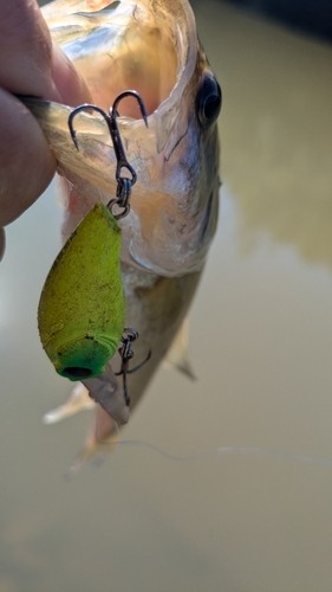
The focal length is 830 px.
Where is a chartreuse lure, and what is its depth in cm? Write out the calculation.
Location: (90, 281)
Endpoints: (73, 378), (125, 91)
Size in the image = √((125 - 73)² + (378 - 91)²) = 292 px
Actual size ≈ 7.2 cm
Depth = focal length · actual size / size in the image = 830 · 7.2 / 292 = 20.5 cm
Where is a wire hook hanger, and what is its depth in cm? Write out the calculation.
Location: (117, 147)
Endpoints: (117, 96), (125, 214)
Size in the image = √((125 - 117)² + (214 - 96)²) = 118 px
Actual size ≈ 2.9 cm
Depth = focal length · actual size / size in the image = 830 · 2.9 / 118 = 20.4 cm
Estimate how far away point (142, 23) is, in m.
0.26
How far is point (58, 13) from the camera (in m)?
0.27
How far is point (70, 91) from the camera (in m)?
0.23
